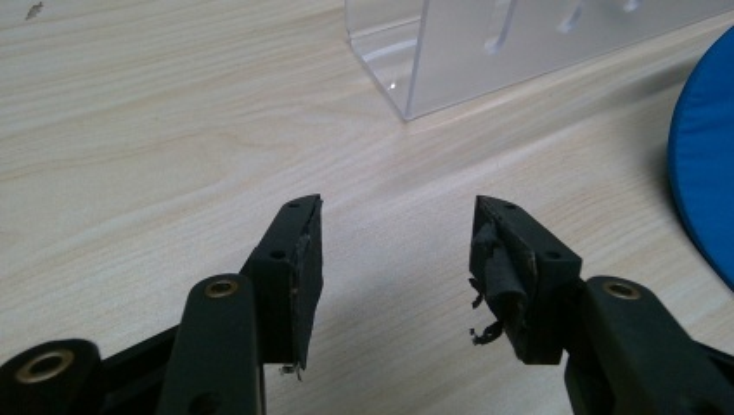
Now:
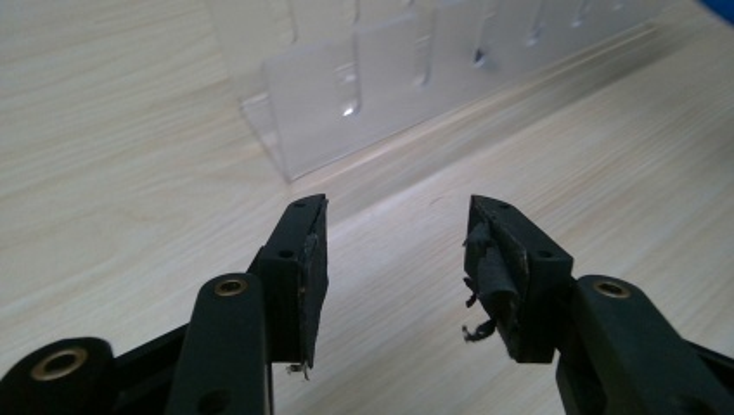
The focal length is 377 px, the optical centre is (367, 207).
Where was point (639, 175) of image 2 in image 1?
out of view
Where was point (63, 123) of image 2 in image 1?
[164, 41]
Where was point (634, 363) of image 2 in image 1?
on the gripper
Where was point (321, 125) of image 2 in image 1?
[460, 57]
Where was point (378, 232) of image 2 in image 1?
[506, 184]
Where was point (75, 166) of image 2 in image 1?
[178, 85]
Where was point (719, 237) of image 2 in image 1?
out of view
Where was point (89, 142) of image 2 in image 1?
[191, 62]
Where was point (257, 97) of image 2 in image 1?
[366, 30]
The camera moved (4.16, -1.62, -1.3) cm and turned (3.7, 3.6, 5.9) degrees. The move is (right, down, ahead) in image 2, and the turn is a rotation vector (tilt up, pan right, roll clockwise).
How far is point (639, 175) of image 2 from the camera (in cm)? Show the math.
In image 1: out of view, so can't triangulate
Depth by eye ≈ 19.4 cm
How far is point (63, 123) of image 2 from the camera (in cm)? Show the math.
In image 1: (164, 41)
Lens distortion: small
Corrected for the turn = (164, 41) rotated by (-3.7, -3.6, -5.9) degrees = (123, 87)
Shift in x = 123 - 63 = 60 px
Pixels from centre = 123 - 367 = -244 px
Depth = (focal length · move right - pixels from centre · move ahead) / shift = (377 · 4.16 - (-244) · (-1.3)) / 60 = (1568.32 - 317.2) / 60 = 1251.12 / 60 = 20.9 cm
